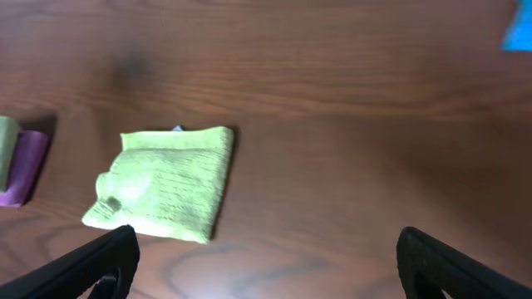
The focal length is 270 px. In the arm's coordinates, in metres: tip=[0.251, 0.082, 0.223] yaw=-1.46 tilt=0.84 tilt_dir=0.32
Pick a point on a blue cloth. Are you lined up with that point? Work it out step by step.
Blue cloth: at (518, 42)
Spot straight below the gripper: (310, 254)
Error right in the image ~ 0.265 m
Error up in the image ~ 0.239 m
Image right, in the arm's axes = (cos(yaw), sin(yaw)) = (cos(-1.46), sin(-1.46)) = (0.111, -0.994)
Image up, in the arm's axes = (-sin(yaw), cos(yaw)) = (0.994, 0.111)
Move = error right * image right + error up * image up = 0.265 * (0.111, -0.994) + 0.239 * (0.994, 0.111) = (0.267, -0.237) m
New position = tip + move = (0.251, 0.082) + (0.267, -0.237) = (0.518, -0.155) m
Length of the move = sqrt(0.267**2 + (-0.237)**2) = 0.357 m
Lined up (within 0.02 m)? 0.357 >= 0.02, so no
